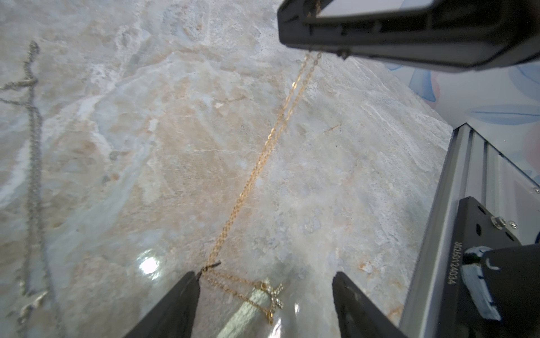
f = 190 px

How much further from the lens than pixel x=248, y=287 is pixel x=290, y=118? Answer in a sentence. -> From the camera, pixel x=290, y=118 is more distant than pixel x=248, y=287 by 7.8 centimeters.
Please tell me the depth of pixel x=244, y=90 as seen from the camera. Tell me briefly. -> Pixel x=244, y=90 is at a depth of 18.1 centimeters.
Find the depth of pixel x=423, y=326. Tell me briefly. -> In camera coordinates, pixel x=423, y=326 has a depth of 13.3 centimeters.
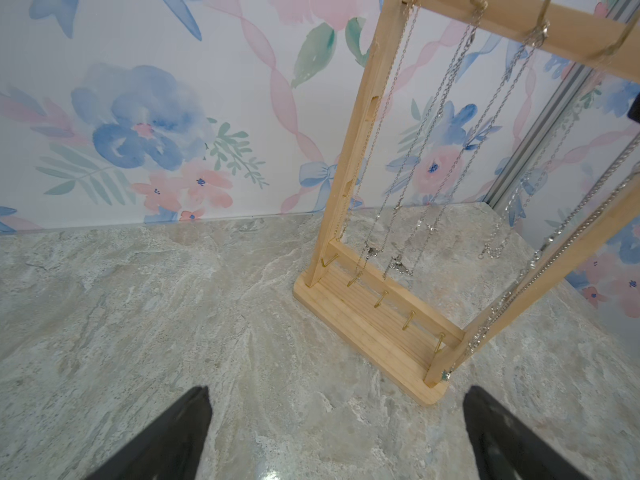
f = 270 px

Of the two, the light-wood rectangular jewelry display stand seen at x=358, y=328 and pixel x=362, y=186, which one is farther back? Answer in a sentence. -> In this photo, of the light-wood rectangular jewelry display stand seen at x=358, y=328 and pixel x=362, y=186, the more distant one is pixel x=362, y=186.
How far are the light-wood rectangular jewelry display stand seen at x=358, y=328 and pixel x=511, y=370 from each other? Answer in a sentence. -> Taking depth into account, the light-wood rectangular jewelry display stand seen at x=358, y=328 and pixel x=511, y=370 are 24.0 centimeters apart.
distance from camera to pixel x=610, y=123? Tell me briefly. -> The photo places pixel x=610, y=123 at a depth of 49.8 centimeters.
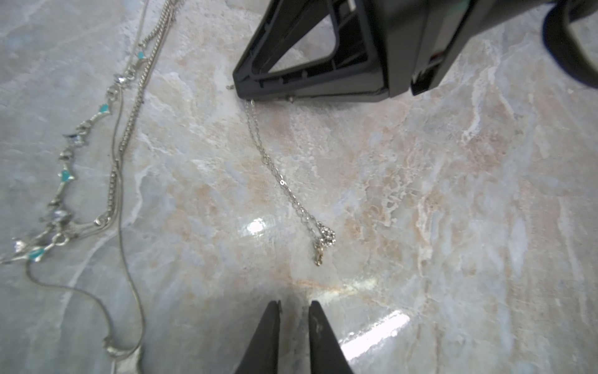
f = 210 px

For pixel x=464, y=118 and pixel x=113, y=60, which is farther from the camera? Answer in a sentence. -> Between pixel x=464, y=118 and pixel x=113, y=60, the greater distance from the camera belongs to pixel x=464, y=118.
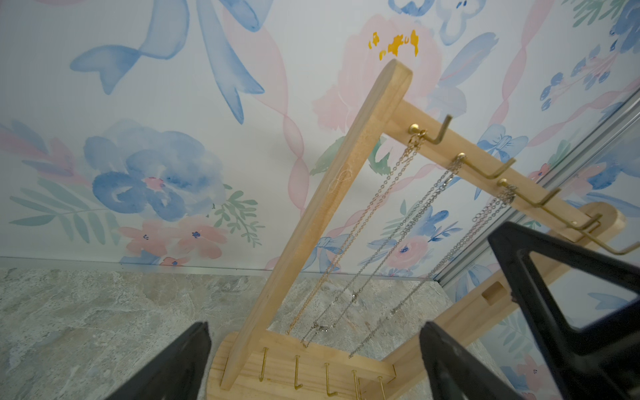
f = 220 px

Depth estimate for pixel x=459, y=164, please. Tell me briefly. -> The camera sees pixel x=459, y=164 at a depth of 15.1 centimeters.
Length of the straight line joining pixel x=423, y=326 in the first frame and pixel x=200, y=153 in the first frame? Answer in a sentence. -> Between pixel x=423, y=326 in the first frame and pixel x=200, y=153 in the first frame, the distance is 19.5 centimeters.
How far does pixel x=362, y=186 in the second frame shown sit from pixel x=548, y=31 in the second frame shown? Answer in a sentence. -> Measured point to point, pixel x=548, y=31 in the second frame shown and pixel x=362, y=186 in the second frame shown are 43.2 centimeters apart.
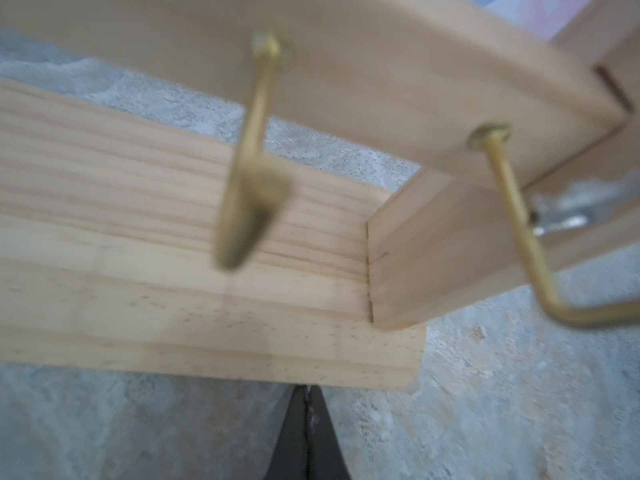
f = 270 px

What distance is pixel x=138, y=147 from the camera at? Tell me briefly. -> The range from the camera to pixel x=138, y=147 is 11.4 centimeters.
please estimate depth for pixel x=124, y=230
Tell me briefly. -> The z-distance from the camera to pixel x=124, y=230 is 9.6 centimeters.
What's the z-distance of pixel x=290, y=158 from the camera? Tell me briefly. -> In camera coordinates, pixel x=290, y=158 has a depth of 14.9 centimeters.
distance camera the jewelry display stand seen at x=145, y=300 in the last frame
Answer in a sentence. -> The jewelry display stand seen at x=145, y=300 in the last frame appears at a camera distance of 8.9 centimeters.
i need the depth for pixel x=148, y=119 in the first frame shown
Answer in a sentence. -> The camera is separated from pixel x=148, y=119 in the first frame shown by 13.4 centimeters.
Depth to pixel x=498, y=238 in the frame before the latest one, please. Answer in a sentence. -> The distance from the camera to pixel x=498, y=238 in the frame before the latest one comes out to 12.6 centimeters.
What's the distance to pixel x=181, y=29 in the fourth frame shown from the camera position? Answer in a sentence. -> The camera is separated from pixel x=181, y=29 in the fourth frame shown by 21.4 centimeters.
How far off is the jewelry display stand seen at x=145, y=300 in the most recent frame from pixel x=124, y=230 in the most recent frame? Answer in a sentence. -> The jewelry display stand seen at x=145, y=300 in the most recent frame lies at a distance from pixel x=124, y=230 in the most recent frame of about 2.7 centimeters.
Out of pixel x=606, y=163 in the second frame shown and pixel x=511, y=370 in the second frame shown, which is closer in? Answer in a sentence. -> Between pixel x=511, y=370 in the second frame shown and pixel x=606, y=163 in the second frame shown, the nearer to the camera turns out to be pixel x=511, y=370 in the second frame shown.
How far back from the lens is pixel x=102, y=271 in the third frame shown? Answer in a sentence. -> Judging by eye, pixel x=102, y=271 in the third frame shown is 9.1 centimeters from the camera.
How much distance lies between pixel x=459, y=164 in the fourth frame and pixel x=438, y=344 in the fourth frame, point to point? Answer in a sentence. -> The direct distance between pixel x=459, y=164 in the fourth frame and pixel x=438, y=344 in the fourth frame works out to 11.3 centimeters.
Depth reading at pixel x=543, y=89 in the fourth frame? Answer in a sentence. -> The depth of pixel x=543, y=89 in the fourth frame is 39.4 centimeters.
